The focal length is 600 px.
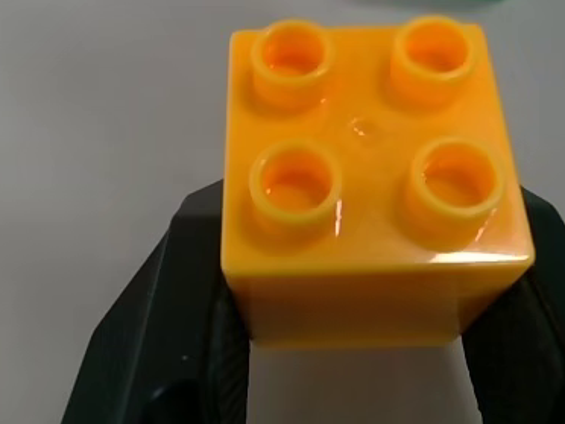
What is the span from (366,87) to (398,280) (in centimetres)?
2.4

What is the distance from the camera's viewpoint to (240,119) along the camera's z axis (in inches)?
2.91

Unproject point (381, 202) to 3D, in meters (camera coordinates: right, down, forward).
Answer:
(0.011, -0.001, 0.068)

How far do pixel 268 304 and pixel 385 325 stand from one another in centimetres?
1.6

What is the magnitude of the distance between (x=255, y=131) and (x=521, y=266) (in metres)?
0.034

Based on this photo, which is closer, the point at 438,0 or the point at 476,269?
the point at 476,269

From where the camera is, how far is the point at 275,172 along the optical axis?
0.068 m

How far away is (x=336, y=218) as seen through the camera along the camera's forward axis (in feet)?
0.222

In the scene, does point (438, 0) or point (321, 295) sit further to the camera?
point (438, 0)

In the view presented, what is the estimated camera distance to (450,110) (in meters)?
0.073

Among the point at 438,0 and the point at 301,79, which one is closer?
the point at 301,79

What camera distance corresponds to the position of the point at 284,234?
0.065 m

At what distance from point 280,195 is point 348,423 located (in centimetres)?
3.3

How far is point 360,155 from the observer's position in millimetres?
71

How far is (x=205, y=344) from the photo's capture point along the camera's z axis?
2.39 inches

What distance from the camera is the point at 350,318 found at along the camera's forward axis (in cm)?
7.7

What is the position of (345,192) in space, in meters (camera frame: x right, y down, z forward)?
(0.007, -0.002, 0.069)

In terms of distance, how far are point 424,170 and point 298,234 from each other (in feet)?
0.051

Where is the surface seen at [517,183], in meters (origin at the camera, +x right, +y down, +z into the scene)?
(0.028, -0.003, 0.070)

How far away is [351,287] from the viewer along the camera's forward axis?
70mm
